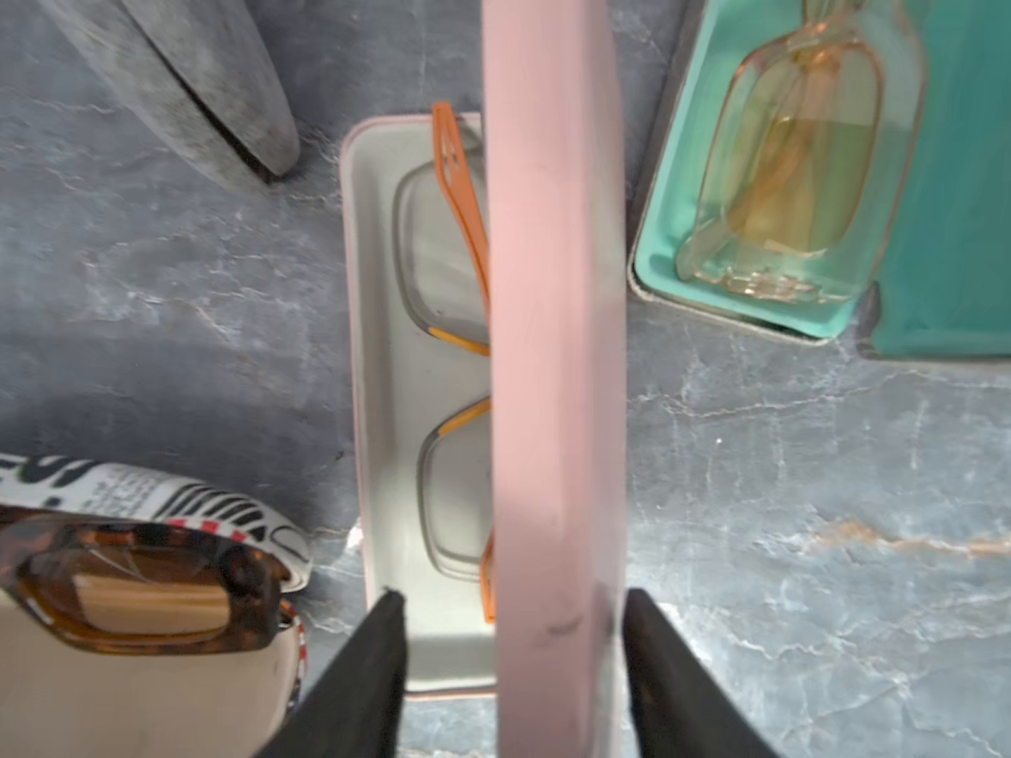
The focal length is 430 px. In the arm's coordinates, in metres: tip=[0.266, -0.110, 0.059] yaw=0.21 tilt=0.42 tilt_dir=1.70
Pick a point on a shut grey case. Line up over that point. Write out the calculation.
Shut grey case: at (187, 71)
Spot straight below the gripper: (503, 613)
Error right in the picture ~ -0.064 m
Error up in the picture ~ 0.109 m
Picture right, in the arm's axes = (cos(yaw), sin(yaw)) = (cos(0.21), sin(0.21)) = (0.978, 0.208)
Picture up, in the arm's axes = (-sin(yaw), cos(yaw)) = (-0.208, 0.978)
Move = error right * picture right + error up * picture up = -0.064 * (0.978, 0.208) + 0.109 * (-0.208, 0.978) = (-0.085, 0.093) m
Goal = tip + move = (0.266, -0.110) + (-0.085, 0.093) = (0.181, -0.017) m
Distance to move = sqrt((-0.085)**2 + 0.093**2) = 0.126 m
Lined up before the move (within 0.02 m)? 0.126 >= 0.02, so no
